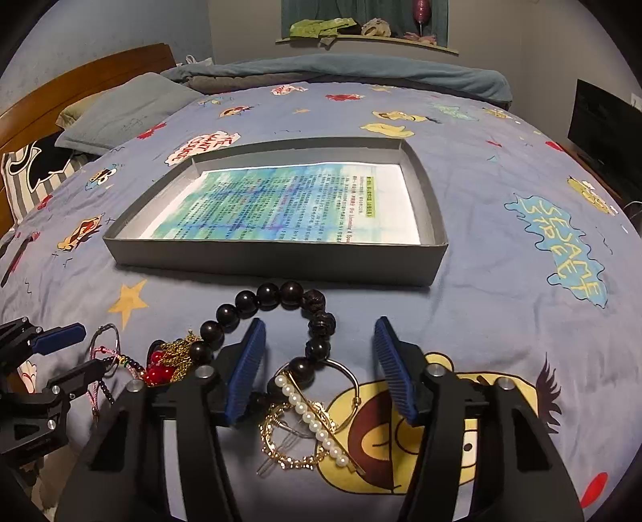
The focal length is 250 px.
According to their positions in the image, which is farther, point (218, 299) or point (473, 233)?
point (473, 233)

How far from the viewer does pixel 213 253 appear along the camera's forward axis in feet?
0.500

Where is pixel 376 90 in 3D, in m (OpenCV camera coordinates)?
(0.217, -0.632, 0.728)

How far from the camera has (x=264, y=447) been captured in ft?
0.330

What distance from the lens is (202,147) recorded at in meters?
0.408

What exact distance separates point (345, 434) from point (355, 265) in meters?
0.094

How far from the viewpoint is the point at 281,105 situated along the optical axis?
60.6 cm

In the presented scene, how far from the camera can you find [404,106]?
0.541 meters

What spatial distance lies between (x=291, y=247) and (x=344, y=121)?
0.414 m

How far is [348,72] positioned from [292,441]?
123.9cm

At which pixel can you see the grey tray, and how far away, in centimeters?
(276, 264), 15.0 centimeters

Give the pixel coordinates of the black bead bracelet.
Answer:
(280, 298)

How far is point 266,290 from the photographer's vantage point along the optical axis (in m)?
0.148

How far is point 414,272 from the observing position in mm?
138

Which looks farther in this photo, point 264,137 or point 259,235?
point 264,137

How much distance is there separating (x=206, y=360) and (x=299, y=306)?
66 mm

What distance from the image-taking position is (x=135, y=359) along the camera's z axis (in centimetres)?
13.7

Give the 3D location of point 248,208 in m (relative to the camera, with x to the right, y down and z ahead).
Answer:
(-0.069, -0.055, 0.235)

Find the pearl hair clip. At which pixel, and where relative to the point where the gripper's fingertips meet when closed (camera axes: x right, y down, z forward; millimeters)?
(316, 421), offset (-2, 38, -30)

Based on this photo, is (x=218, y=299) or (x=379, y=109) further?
(x=379, y=109)
